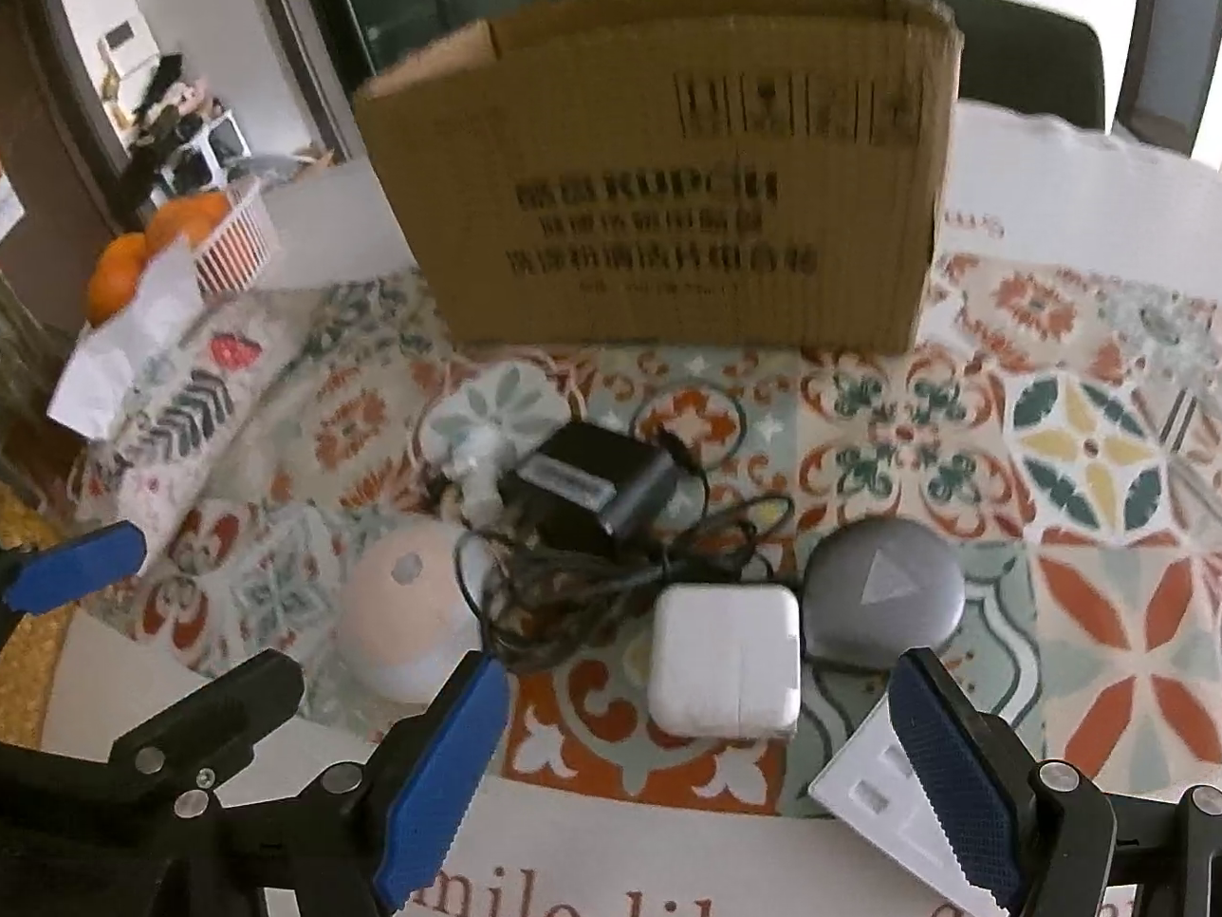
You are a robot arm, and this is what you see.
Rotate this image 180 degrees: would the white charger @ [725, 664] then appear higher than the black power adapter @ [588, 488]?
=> yes
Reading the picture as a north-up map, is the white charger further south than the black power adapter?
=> yes
